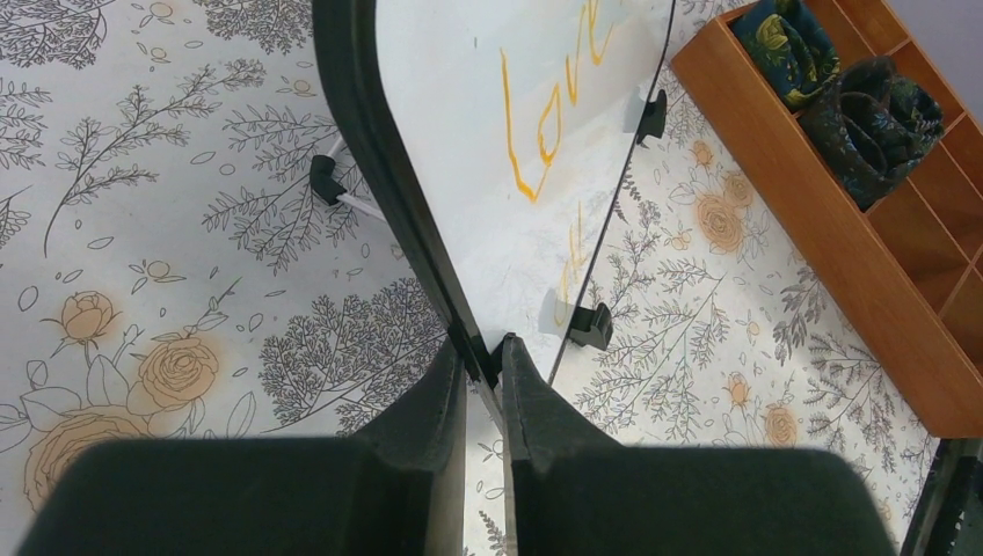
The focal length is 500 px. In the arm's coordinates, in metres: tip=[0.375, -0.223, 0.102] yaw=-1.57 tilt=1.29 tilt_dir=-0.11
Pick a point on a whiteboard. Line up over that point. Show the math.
Whiteboard: pixel (517, 75)
Going straight down, the gripper lands at: (486, 345)
Error right in the picture: about -0.016 m (measured parallel to the ground, though from here the point appears right of the landing spot)
Error up in the picture: about 0.046 m
Picture right, in the arm's axes = (cos(yaw), sin(yaw)) = (cos(-1.57), sin(-1.57)) = (0.001, -1.000)
Picture up, in the arm's axes = (-sin(yaw), cos(yaw)) = (1.000, 0.001)
Move = error right * picture right + error up * picture up = -0.016 * (0.001, -1.000) + 0.046 * (1.000, 0.001) = (0.046, 0.016) m
Target = tip + move = (0.375, -0.223) + (0.046, 0.016) = (0.421, -0.207) m
Distance to move = sqrt(0.046^2 + 0.016^2) = 0.049 m
Lined up to begin with (within 0.02 m)? 0.049 >= 0.02, so no
